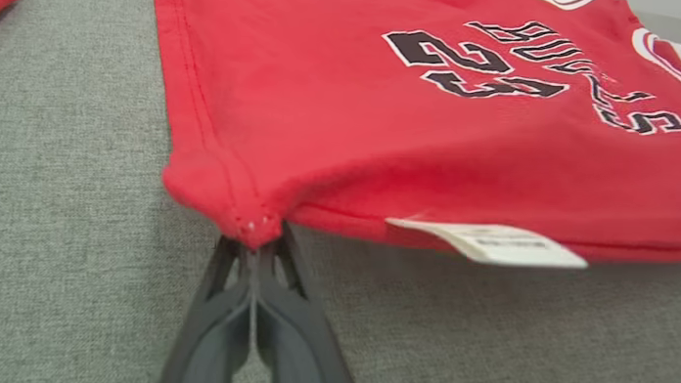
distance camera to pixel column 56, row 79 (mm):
200
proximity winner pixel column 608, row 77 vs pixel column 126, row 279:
pixel column 126, row 279
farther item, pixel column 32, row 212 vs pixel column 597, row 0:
pixel column 597, row 0
